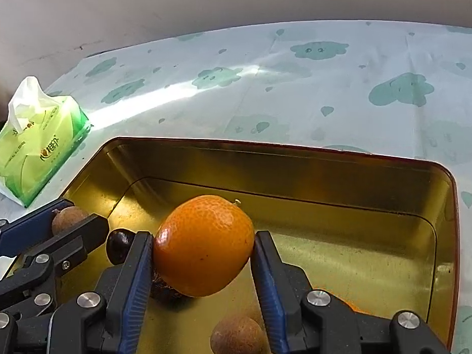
How about the big orange seen at (202, 245), does it exceed 6.8 centimeters across? (Y/N) Answer: N
i need the depth for the big orange seen at (202, 245) Answer: 10.2 centimeters
